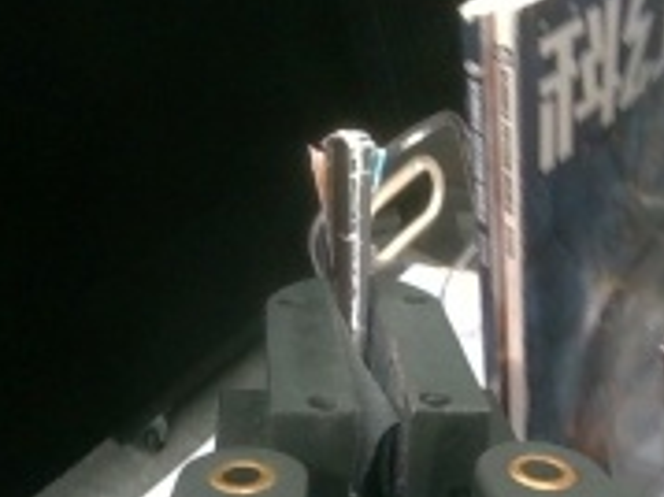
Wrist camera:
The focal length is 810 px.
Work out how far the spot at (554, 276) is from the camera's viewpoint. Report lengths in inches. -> Maybe 11 in.
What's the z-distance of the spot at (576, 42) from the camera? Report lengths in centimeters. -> Depth: 24 cm.
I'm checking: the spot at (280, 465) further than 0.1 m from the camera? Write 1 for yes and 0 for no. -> 0
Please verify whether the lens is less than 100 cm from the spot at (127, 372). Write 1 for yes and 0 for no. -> 0
